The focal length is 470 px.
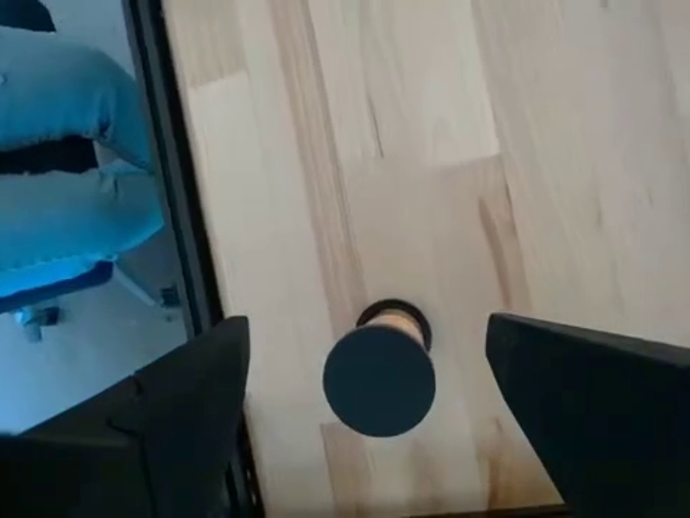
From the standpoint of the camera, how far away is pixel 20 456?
0.127 feet

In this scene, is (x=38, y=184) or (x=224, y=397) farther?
(x=38, y=184)

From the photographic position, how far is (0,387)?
1196mm

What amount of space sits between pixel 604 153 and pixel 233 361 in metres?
0.253

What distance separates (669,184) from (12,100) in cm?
77.3

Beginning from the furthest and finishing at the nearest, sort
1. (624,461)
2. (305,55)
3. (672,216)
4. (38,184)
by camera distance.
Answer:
(38,184), (305,55), (672,216), (624,461)

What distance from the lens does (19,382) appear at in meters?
1.185

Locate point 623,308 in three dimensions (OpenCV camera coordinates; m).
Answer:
(0.157, 0.028, 0.266)

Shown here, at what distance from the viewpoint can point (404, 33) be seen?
280mm

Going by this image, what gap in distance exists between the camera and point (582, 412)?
7.5 cm

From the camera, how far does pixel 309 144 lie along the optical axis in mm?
293

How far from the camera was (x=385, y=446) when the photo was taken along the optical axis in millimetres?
293

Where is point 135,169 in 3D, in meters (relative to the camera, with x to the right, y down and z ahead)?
(-0.344, -0.148, 0.756)

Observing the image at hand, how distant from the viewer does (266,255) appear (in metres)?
0.301

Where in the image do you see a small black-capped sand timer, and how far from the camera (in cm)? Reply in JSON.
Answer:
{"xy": [378, 377], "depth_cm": 19.0}

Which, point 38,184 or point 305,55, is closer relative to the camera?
point 305,55

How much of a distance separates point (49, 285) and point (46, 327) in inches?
21.05

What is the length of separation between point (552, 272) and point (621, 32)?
13.8cm
